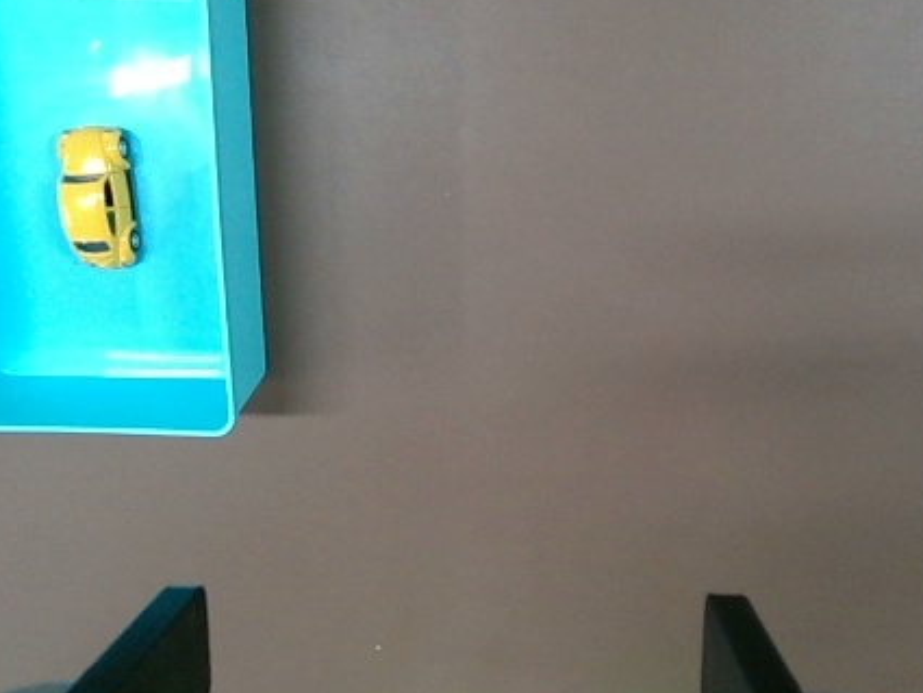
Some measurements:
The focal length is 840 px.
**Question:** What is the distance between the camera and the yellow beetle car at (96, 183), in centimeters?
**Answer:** Depth: 60.8 centimeters.

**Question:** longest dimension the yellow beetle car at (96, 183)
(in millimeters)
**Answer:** It measures roughly 104 millimeters.

